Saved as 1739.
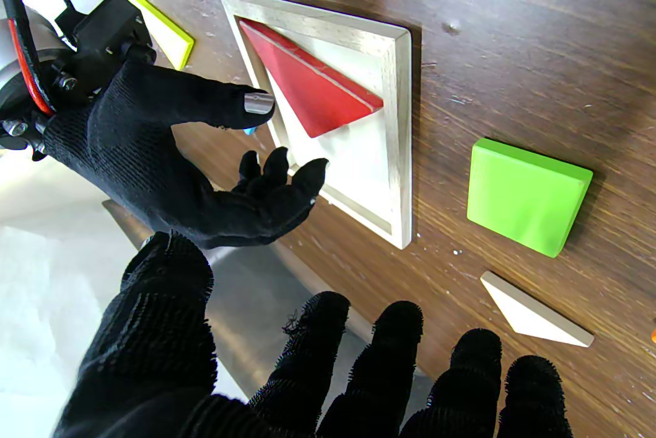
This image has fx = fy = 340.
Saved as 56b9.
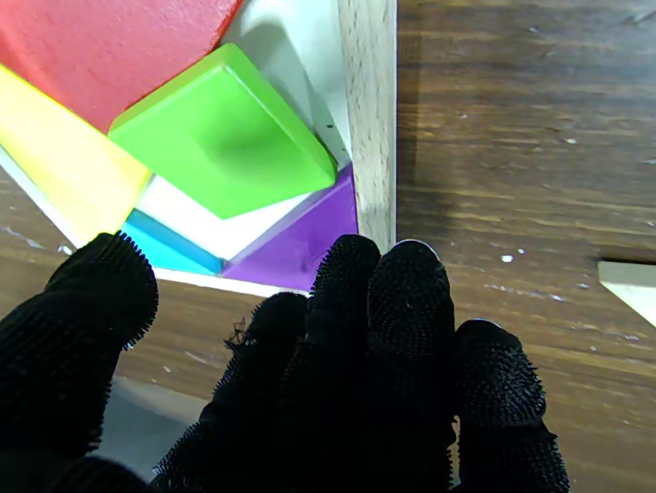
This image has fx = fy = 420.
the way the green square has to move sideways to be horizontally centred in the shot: right.
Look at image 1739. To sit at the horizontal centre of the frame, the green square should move left.
